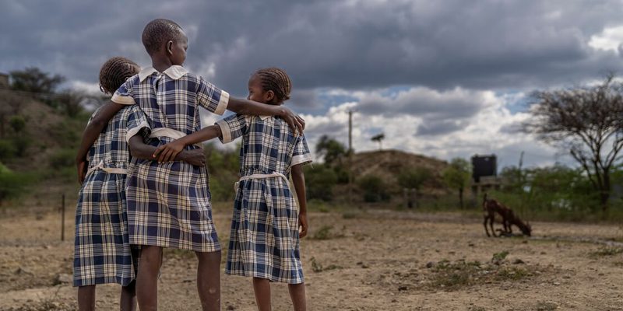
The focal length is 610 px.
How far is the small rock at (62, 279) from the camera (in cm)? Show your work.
Edges: (53, 279), (72, 278)
Actual size ≈ 19.9 cm
Size in the image = √((72 − 53)² + (279 − 278)²) = 19 px
Depth = focal length × actual size ÷ size in the image = 610 × 19.9 ÷ 19 = 638.9 cm
